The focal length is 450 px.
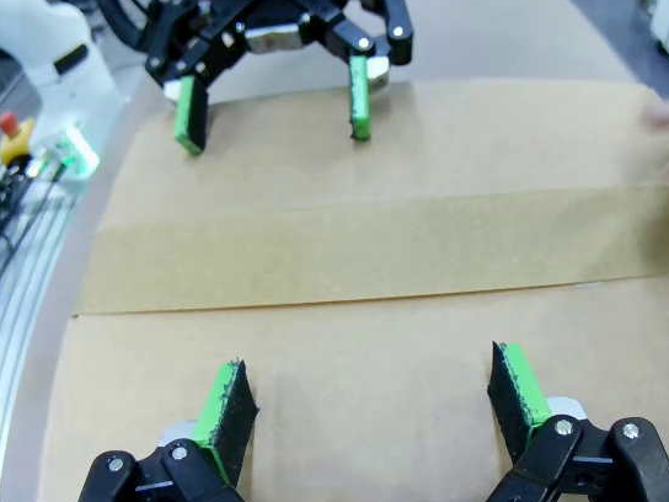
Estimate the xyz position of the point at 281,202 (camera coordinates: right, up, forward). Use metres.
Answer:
(-0.024, 0.022, 0.201)

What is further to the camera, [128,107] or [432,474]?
[128,107]

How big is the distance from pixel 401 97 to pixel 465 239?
10.2 cm

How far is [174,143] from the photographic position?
0.239m

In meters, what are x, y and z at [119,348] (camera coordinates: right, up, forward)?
(-0.083, -0.037, 0.157)

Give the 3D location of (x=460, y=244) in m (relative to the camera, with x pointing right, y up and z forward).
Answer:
(0.051, 0.003, 0.175)

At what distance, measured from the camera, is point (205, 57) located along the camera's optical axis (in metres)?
0.221

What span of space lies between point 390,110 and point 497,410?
0.544 ft

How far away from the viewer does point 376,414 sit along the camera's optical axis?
13.2 centimetres

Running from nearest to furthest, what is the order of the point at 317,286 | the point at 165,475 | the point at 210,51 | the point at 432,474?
the point at 165,475 → the point at 432,474 → the point at 317,286 → the point at 210,51

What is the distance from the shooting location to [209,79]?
236 millimetres

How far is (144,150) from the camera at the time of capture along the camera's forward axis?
0.787ft

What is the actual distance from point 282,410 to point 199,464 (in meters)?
0.052

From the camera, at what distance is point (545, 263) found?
0.542 feet

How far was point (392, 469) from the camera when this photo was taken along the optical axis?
4.77 inches

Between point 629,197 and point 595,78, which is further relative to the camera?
point 595,78

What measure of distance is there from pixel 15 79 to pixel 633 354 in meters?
3.445

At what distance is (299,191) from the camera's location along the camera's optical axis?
0.204m

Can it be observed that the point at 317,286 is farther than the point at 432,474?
Yes

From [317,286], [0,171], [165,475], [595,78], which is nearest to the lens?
[165,475]

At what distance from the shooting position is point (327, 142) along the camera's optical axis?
0.727 feet

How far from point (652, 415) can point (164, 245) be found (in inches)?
8.13

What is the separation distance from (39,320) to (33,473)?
126mm
